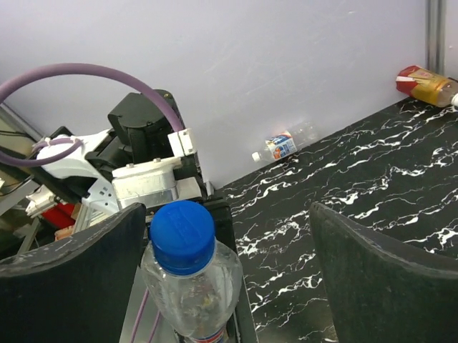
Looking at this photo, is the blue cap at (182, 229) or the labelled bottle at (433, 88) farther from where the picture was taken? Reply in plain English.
Looks like the labelled bottle.
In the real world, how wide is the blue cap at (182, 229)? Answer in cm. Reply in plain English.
I'd say 2.9 centimeters.
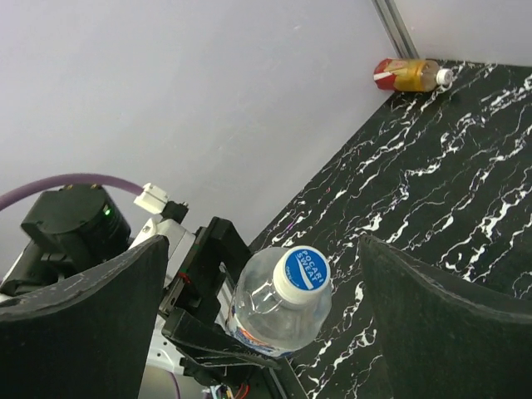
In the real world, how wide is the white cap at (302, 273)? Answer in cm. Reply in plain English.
I'd say 3.4 centimeters.
